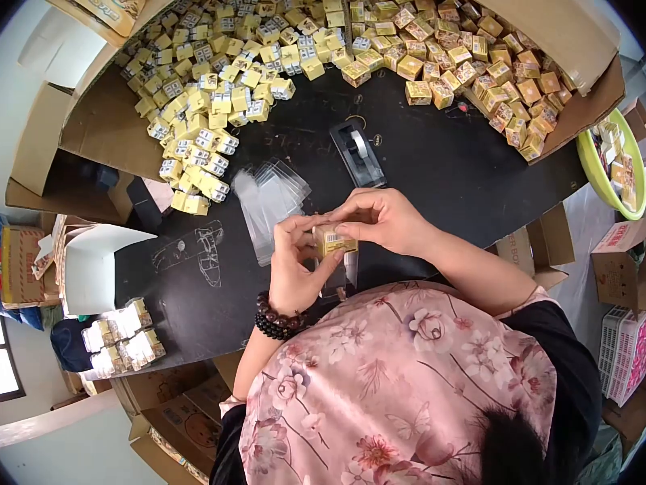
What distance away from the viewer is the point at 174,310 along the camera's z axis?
55.8 cm

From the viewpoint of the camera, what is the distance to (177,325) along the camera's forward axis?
1.816ft

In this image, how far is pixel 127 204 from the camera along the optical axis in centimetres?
60.6

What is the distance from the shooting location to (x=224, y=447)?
0.728ft

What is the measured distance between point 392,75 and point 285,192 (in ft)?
1.255

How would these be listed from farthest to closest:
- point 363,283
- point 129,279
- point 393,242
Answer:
point 129,279 > point 363,283 > point 393,242

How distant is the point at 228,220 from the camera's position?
533 mm

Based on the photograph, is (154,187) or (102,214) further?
(102,214)

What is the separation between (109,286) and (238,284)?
593 mm

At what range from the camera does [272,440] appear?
0.188 m

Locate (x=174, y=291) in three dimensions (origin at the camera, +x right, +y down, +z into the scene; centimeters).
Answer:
(-39.6, 12.8, 56.5)

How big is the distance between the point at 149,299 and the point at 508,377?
2.638ft

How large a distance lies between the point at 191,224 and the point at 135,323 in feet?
1.144

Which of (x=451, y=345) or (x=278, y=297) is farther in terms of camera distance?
(x=278, y=297)

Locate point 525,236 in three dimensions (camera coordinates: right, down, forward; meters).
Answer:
(0.729, -0.025, 0.669)

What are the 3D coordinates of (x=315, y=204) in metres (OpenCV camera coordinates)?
(-0.016, -0.075, 0.491)

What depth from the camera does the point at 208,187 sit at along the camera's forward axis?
0.495 m

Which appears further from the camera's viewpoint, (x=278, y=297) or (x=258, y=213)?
(x=258, y=213)

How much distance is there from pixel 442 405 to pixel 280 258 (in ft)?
0.762

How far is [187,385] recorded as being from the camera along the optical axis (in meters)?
1.022

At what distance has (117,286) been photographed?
0.623 metres

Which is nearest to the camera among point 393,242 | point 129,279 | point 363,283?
point 393,242

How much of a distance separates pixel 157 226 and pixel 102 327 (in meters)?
0.436
